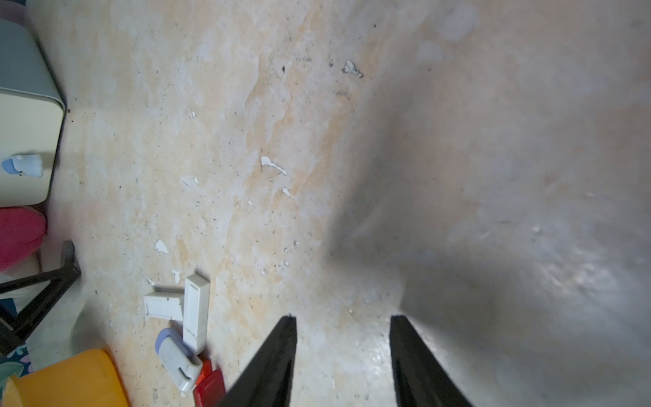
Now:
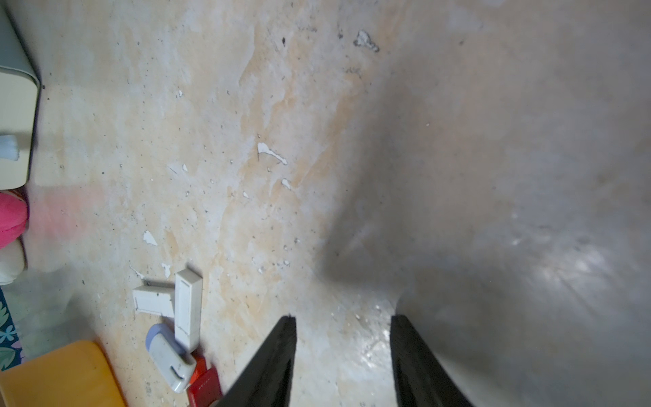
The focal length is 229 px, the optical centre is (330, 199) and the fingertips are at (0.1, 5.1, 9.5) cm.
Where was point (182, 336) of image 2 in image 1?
[189, 338]
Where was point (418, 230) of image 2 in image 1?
[401, 229]
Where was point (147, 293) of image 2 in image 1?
[158, 298]
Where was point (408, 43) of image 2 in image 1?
[386, 70]
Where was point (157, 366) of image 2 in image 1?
[166, 368]
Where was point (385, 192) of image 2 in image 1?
[371, 196]
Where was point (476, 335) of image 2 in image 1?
[454, 322]
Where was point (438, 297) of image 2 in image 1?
[420, 289]
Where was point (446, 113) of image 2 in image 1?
[419, 127]
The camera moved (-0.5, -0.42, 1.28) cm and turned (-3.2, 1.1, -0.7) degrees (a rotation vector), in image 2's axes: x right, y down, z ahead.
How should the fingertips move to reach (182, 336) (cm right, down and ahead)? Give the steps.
Same point in image 1: (189, 338)
Lens distortion: small
Without the rotation = (189, 338) rotated by (3.2, -1.1, 0.7) degrees = (186, 321)
Disparity in y = 321 - 336 = -15 px
Pixels from centre = 321 - 199 = 122 px
Depth = (focal length * move down - pixels from centre * move ahead) / disparity = (229 * (-0.42) - 122 * 1.28) / (-15) = (-96.18 - 156.16) / (-15) = -252.34 / (-15) = 16.8 cm
Right of the camera ≈ -11.0 cm
Down from the camera ≈ 9.4 cm
Offset = (right, down, depth) - fingertips = (-11.0, 9.4, 16.8) - (0.1, 5.1, 9.5) = (-11.1, 4.3, 7.3) cm
Between the fingers? no
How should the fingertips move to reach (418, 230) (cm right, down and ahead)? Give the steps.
Same point in image 1: (401, 229)
Lens distortion: small
Without the rotation = (401, 229) rotated by (3.2, -1.1, 0.7) degrees = (396, 217)
Disparity in x = 396 - 418 = -22 px
Pixels from centre = 396 - 330 = 66 px
Depth = (focal length * move right - pixels from centre * move ahead) / disparity = (229 * (-0.5) - 66 * 1.28) / (-22) = (-114.5 - 84.48) / (-22) = -198.98 / (-22) = 9.0 cm
Right of the camera = (x - centre x) * depth / focal length = (418 - 330) * 9.0 / 229 = 3.5 cm
Down from the camera = (y - centre y) * depth / focal length = (230 - 199) * 9.0 / 229 = 1.2 cm
Offset = (right, down, depth) - fingertips = (3.5, 1.2, 9.0) - (0.1, 5.1, 9.5) = (3.4, -3.9, -0.5) cm
Between the fingers? no
